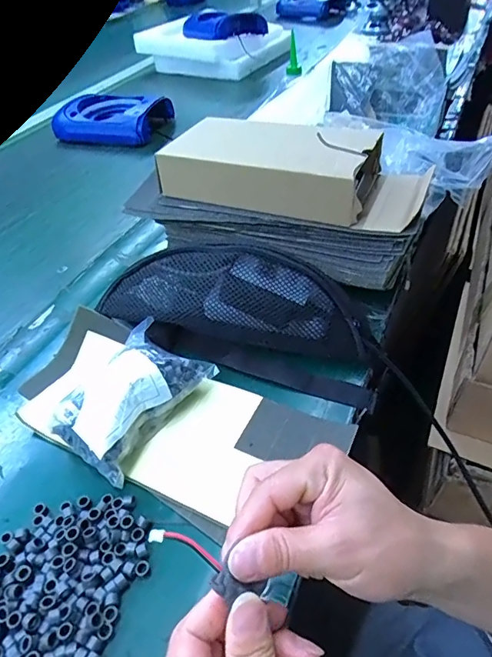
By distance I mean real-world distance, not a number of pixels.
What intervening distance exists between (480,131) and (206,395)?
1.181m

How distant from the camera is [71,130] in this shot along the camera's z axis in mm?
902

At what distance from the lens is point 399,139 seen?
0.569m

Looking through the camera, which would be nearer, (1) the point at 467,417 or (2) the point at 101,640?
(2) the point at 101,640

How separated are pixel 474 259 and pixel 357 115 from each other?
0.359 meters

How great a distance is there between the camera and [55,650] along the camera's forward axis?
294 mm

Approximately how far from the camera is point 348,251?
0.490m

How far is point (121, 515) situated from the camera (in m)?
0.354

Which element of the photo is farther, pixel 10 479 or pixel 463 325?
pixel 463 325

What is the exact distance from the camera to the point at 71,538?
0.340 metres

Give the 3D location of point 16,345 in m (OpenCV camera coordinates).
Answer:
(-0.262, 0.019, 0.519)

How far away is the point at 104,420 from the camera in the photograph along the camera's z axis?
376 millimetres

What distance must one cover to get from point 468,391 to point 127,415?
0.406 meters

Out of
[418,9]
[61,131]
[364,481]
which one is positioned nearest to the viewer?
[364,481]

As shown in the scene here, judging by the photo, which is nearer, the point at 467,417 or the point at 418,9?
the point at 467,417

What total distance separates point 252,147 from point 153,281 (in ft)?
0.685

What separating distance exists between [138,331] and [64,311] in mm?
156

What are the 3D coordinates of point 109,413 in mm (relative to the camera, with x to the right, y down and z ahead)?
(-114, 71, 378)

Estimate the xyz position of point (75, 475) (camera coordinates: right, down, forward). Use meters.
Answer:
(-0.149, 0.129, 0.397)

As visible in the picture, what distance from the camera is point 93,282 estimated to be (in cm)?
58.9

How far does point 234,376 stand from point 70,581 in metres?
0.218

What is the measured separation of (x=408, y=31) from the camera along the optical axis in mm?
1093

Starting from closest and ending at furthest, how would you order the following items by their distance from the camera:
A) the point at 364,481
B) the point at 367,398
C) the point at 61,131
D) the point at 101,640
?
1. the point at 364,481
2. the point at 101,640
3. the point at 367,398
4. the point at 61,131
